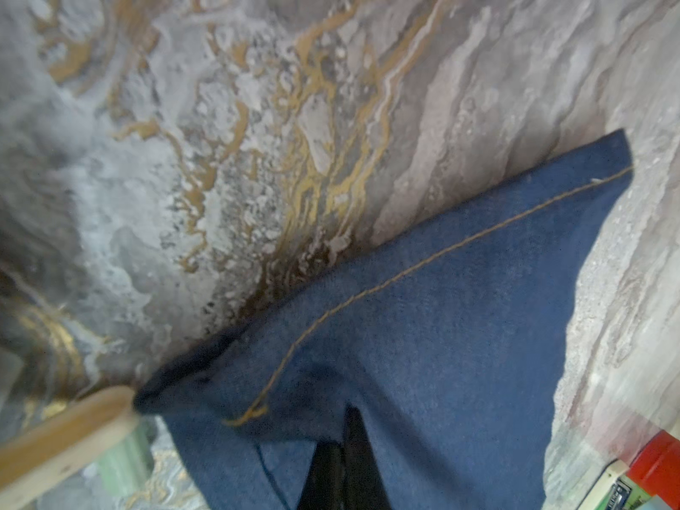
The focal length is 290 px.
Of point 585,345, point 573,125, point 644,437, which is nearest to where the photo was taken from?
point 573,125

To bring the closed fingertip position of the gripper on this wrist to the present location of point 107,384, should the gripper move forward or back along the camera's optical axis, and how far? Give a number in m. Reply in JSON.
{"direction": "back", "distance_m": 0.022}

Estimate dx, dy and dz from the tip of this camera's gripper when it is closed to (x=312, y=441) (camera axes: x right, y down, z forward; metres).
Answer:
(-0.010, 0.005, -0.002)

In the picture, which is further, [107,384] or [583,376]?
[583,376]

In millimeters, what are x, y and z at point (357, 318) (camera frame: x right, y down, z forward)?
(6, 20, 92)

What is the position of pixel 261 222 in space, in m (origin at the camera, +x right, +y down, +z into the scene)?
(-0.020, -0.008, 0.074)

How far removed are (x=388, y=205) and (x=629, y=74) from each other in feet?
0.37

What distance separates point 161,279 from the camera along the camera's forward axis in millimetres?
69

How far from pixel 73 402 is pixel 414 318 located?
0.10 meters

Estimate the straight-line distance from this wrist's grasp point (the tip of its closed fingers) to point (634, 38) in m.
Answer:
0.17

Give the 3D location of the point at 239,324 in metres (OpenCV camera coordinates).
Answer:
(-0.028, 0.018, 0.081)

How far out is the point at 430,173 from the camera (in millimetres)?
90

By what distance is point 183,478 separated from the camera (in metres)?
0.09

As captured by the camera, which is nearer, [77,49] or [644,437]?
[77,49]

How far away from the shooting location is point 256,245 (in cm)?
7.5

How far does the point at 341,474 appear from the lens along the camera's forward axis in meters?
0.07

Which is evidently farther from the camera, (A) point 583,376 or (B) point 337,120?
(A) point 583,376

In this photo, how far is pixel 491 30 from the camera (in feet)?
0.27

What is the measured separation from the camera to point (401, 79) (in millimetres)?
76

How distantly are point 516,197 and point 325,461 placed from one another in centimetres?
9.8

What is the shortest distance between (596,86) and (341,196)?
0.11 metres

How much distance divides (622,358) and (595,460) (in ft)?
0.58

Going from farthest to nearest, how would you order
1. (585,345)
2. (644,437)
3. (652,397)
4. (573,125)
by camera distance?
(644,437), (652,397), (585,345), (573,125)

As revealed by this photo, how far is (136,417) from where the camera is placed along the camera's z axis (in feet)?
0.23

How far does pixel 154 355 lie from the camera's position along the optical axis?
0.07m

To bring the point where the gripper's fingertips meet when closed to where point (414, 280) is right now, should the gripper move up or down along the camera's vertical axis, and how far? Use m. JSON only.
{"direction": "up", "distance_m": 0.044}

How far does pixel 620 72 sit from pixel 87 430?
0.20 meters
